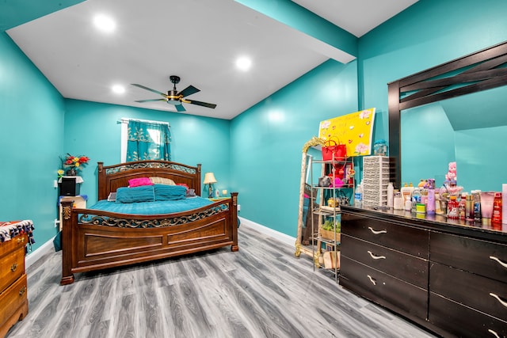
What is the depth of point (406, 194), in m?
1.912
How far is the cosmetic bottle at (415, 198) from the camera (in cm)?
187.1
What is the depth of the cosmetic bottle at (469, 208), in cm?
148.5
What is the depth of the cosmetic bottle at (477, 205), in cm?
150.3
